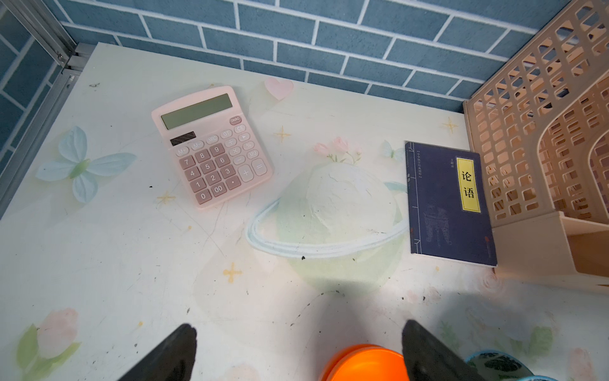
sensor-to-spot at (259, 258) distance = 0.28 m.
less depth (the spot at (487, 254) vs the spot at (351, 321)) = The spot at (351, 321).
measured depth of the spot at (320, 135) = 0.36 m.
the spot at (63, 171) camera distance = 0.28 m.
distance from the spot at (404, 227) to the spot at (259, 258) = 0.22 m.
